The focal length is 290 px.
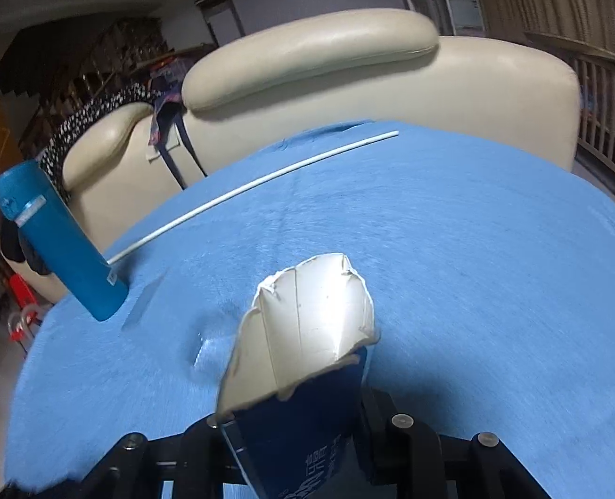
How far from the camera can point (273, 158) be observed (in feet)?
1.70

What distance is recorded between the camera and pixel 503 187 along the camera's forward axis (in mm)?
279

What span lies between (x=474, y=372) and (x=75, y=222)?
405 millimetres

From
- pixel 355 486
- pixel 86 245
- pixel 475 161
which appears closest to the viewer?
pixel 355 486

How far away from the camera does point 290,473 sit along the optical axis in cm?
6.9

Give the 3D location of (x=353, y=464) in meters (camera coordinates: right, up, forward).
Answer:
(0.025, -0.113, 0.122)

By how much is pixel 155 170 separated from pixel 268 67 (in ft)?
1.24

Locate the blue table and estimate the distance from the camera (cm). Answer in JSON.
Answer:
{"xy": [490, 263], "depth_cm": 20.2}

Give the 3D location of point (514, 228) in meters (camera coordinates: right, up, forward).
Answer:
(0.195, 0.027, 0.225)

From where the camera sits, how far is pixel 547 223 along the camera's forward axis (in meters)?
0.22

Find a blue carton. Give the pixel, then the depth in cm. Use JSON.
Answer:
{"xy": [301, 409], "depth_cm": 6.2}

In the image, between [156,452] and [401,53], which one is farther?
[401,53]

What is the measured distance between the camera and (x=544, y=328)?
144mm

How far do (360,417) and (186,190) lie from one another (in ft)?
1.83

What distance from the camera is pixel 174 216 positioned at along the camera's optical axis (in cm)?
45.5

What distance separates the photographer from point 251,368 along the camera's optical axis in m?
0.07

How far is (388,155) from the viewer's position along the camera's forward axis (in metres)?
0.41

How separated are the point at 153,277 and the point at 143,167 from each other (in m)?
0.45

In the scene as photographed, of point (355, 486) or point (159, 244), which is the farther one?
point (159, 244)
